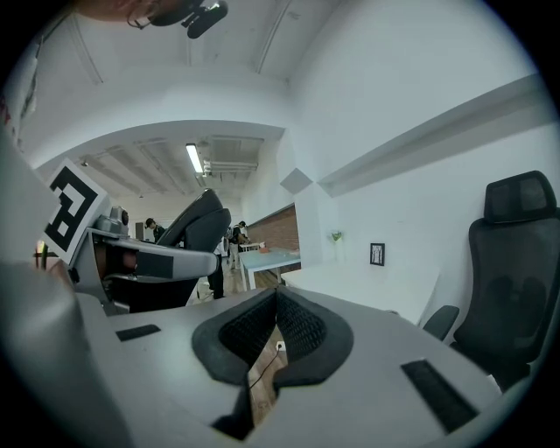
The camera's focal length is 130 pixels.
range delta the spot at pixel (x=197, y=205) minus the spot at pixel (x=304, y=337) (centimeters): 7.2
straight-line distance the spot at pixel (x=297, y=268) to the spot at pixel (x=197, y=205) (centimeters): 192.6
range to the spot at pixel (x=248, y=145) (centimeters): 274.4
closest between the spot at pixel (x=266, y=206) and the spot at pixel (x=348, y=207): spot at pixel (x=348, y=207)
